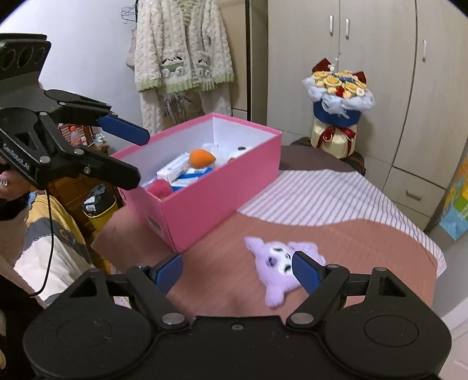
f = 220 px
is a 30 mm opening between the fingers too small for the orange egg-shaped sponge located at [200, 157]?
yes
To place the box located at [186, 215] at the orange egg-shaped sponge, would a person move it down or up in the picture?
up
